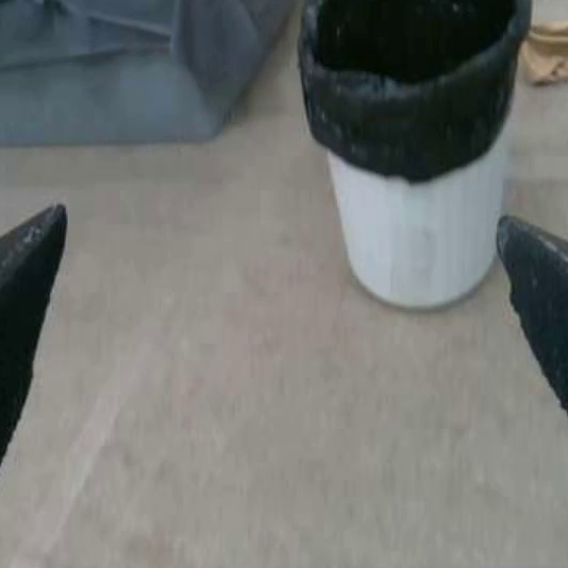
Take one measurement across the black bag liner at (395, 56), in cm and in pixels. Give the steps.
True size ≈ 23.0 cm
Edges: (301, 36), (513, 82)
Size in pixels = √((513 - 301)² + (82 - 36)²) = 217 px
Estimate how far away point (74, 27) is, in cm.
101.8
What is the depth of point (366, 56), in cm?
69.9
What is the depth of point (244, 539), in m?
0.537
